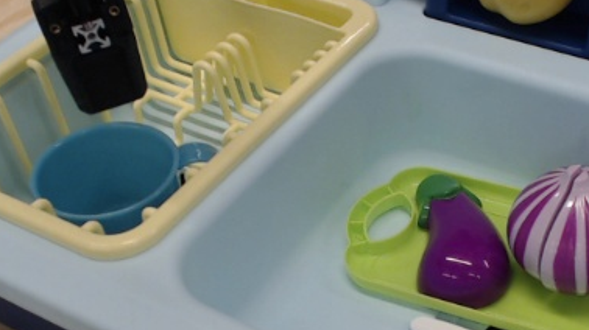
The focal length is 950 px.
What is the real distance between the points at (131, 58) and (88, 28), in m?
0.026
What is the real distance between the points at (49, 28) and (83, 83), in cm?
3.0
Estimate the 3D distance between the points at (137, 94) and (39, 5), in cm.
5.1
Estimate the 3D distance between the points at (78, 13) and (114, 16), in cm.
1.5
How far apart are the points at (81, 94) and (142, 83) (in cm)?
2.2
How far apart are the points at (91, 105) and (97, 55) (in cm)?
1.8
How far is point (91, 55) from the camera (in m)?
0.333
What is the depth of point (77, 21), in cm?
30.7
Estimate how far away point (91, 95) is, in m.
0.344
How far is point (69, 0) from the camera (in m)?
0.304
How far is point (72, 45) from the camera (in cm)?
31.9
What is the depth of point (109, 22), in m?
0.319
